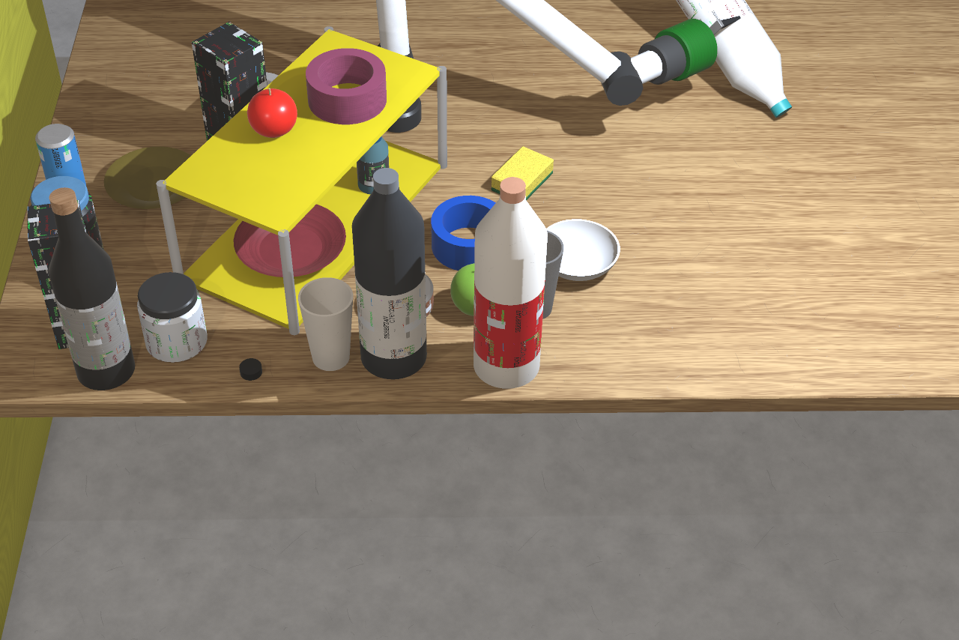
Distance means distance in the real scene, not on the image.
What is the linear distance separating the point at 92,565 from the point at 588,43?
1178 millimetres

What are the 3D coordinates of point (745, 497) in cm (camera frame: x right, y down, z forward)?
(46.2, 30.7, 259.0)

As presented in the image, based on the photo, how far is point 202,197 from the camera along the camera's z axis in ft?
6.321

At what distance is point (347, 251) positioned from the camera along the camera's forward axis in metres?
2.109

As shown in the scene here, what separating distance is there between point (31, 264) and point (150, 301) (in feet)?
0.928

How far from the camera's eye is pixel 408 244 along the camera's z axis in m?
1.792

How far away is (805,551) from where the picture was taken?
2512 millimetres

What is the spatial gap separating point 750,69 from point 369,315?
78.9 centimetres

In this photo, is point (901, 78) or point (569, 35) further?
point (901, 78)

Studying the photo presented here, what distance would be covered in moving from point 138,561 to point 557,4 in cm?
117.4

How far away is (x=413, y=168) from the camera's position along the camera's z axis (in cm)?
223.5

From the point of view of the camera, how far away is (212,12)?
8.279 ft

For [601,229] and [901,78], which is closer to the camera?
[601,229]

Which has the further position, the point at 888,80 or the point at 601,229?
the point at 888,80

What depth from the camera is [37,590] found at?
2.441 m

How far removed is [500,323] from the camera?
1858 millimetres

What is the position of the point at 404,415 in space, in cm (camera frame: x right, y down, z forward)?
(-13.5, 17.3, 270.9)
